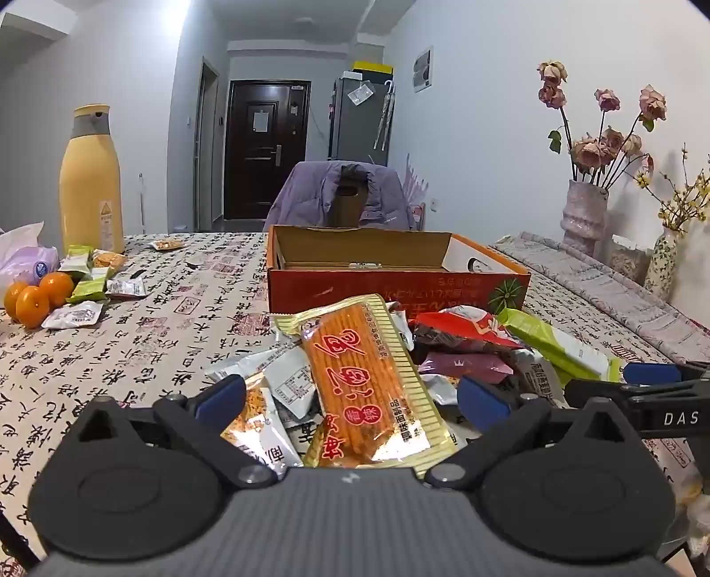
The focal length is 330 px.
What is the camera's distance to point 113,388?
0.221 meters

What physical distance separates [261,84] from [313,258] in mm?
4627

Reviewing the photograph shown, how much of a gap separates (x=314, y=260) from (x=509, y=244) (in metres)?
0.644

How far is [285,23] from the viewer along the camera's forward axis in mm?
2973

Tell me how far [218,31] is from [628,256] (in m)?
4.450

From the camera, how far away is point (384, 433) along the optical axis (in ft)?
0.631

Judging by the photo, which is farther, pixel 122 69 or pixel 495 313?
pixel 122 69

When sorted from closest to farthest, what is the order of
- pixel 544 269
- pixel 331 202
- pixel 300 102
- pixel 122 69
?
pixel 544 269 → pixel 331 202 → pixel 122 69 → pixel 300 102

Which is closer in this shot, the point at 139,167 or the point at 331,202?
the point at 331,202

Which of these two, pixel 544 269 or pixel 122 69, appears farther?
pixel 122 69

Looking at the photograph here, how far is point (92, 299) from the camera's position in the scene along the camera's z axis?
0.332 metres

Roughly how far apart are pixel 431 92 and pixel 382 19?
157.7 centimetres

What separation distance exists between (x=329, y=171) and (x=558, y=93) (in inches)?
35.84

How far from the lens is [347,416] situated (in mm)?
197

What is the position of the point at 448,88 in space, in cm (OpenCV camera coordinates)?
(59.9, -129.2, 171.9)

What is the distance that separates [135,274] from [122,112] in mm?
2666

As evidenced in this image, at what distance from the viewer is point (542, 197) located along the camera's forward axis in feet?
3.485

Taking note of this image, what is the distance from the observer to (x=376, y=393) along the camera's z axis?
21.5 cm

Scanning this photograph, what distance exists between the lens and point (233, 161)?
427.9 cm

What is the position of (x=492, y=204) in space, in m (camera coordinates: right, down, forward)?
(0.651, -0.425, 1.405)

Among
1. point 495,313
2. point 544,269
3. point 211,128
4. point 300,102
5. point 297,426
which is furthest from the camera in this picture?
point 300,102

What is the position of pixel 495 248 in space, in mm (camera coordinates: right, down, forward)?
(392, -131, 848)

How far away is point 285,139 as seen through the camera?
432.6cm
